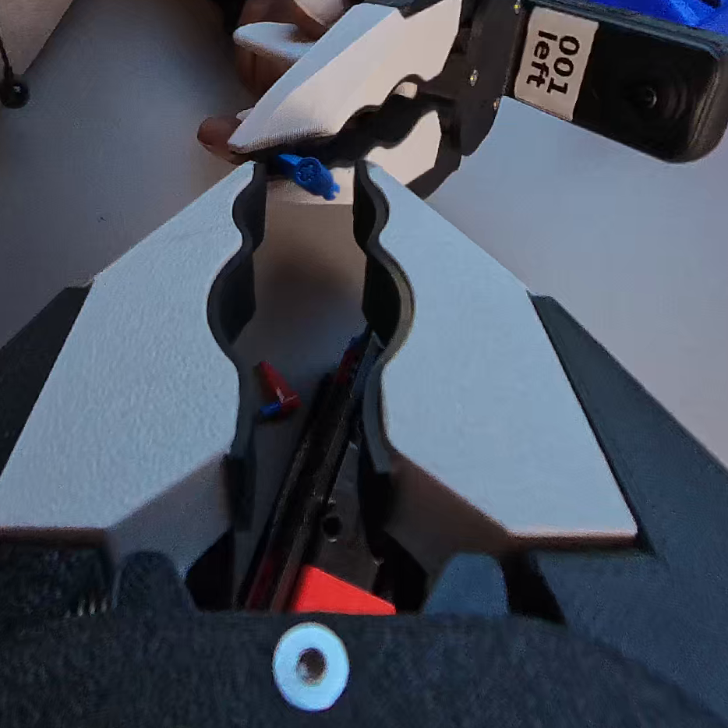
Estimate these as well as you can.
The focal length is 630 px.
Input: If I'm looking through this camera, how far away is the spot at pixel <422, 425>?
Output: 7.8 cm
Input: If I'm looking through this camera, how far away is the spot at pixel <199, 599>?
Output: 23.3 cm
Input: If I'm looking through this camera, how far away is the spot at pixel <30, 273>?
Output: 23.5 cm
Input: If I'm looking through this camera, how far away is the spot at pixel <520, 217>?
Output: 32.9 cm
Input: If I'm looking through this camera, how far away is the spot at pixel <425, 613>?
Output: 6.3 cm
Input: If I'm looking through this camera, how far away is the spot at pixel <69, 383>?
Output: 7.9 cm
